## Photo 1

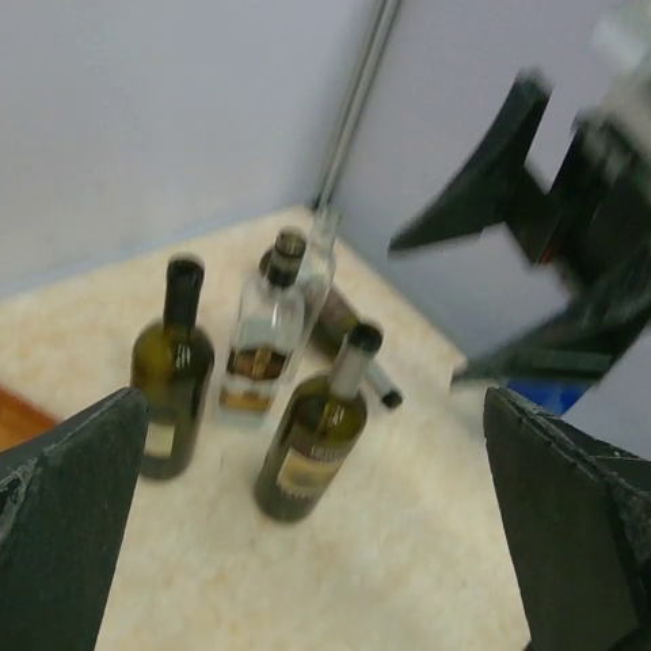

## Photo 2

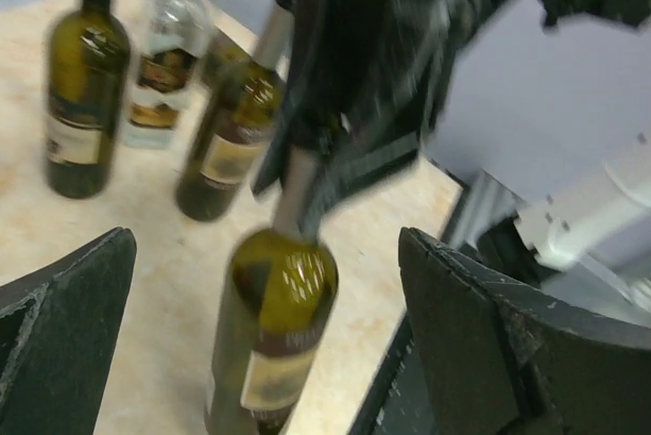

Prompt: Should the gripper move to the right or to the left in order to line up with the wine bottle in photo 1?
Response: left

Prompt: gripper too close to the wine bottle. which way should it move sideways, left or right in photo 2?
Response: right

